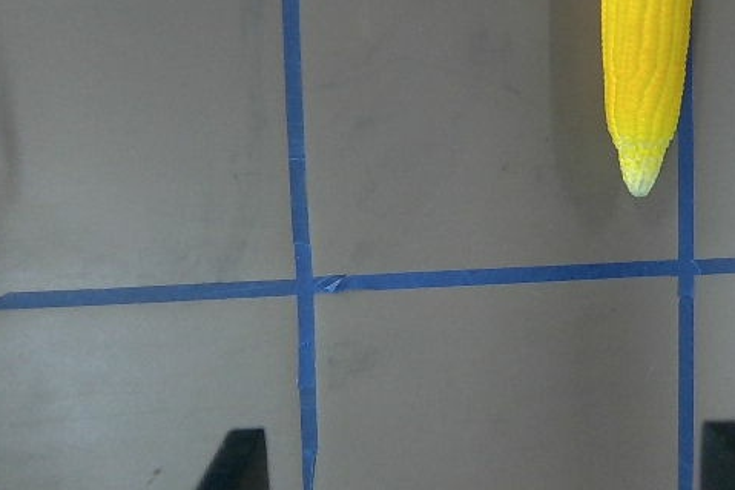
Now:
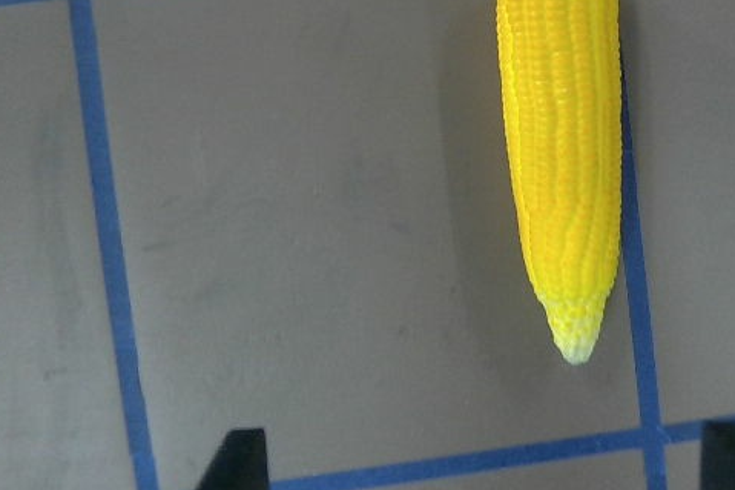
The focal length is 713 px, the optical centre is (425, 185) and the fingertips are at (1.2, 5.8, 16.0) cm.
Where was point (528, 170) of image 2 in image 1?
[619, 43]
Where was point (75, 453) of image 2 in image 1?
[251, 237]
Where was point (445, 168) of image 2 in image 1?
[550, 46]
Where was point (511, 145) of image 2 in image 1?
[607, 26]
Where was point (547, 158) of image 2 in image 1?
[635, 34]
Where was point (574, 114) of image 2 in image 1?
[659, 2]
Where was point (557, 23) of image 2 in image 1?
out of view
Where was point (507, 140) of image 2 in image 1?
[603, 23]
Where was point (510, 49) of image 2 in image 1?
out of view
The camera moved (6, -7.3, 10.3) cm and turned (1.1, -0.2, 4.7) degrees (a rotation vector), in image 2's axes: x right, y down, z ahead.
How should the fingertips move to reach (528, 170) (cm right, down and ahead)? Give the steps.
Same point in image 1: (619, 43)
Lens distortion: small
With the camera's turn undone = (619, 43) rotated by (-1.1, 0.2, -4.7) degrees = (609, 42)
Parallax in y = 42 - 170 = -128 px
Pixels from centre = 42 - 185 = -143 px
Depth = (focal length * move down - pixels from centre * move ahead) / parallax = (713 * (-7.3) - (-143) * 10.3) / (-128) = (-5204.9 - (-1472.9)) / (-128) = -3732 / (-128) = 29.2 cm
Right of the camera = (x - centre x) * depth / focal length = (528 - 425) * 29.2 / 713 = 4.2 cm
Down from the camera = (y - centre y) * depth / focal length = (170 - 185) * 29.2 / 713 = -0.6 cm
Offset = (right, down, depth) - fingertips = (4.2, -0.6, 29.2) - (1.2, 5.8, 16.0) = (3.0, -6.4, 13.2) cm
Is that point where the fingertips would close? no
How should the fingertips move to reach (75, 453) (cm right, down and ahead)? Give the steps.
Same point in image 1: (251, 237)
Lens distortion: small
With the camera's turn undone = (251, 237) rotated by (-1.1, 0.2, -4.7) degrees = (259, 265)
Parallax in y = 265 - 453 = -188 px
Pixels from centre = 265 - 185 = 80 px
Depth = (focal length * move down - pixels from centre * move ahead) / parallax = (713 * (-7.3) - 80 * 10.3) / (-188) = (-5204.9 - 824) / (-188) = -6028.9 / (-188) = 32.1 cm
Right of the camera = (x - centre x) * depth / focal length = (75 - 425) * 32.1 / 713 = -15.8 cm
Down from the camera = (y - centre y) * depth / focal length = (453 - 185) * 32.1 / 713 = 12.1 cm
Offset = (right, down, depth) - fingertips = (-15.8, 12.1, 32.1) - (1.2, 5.8, 16.0) = (-17.0, 6.3, 16.1) cm
Is that point where the fingertips would close? no
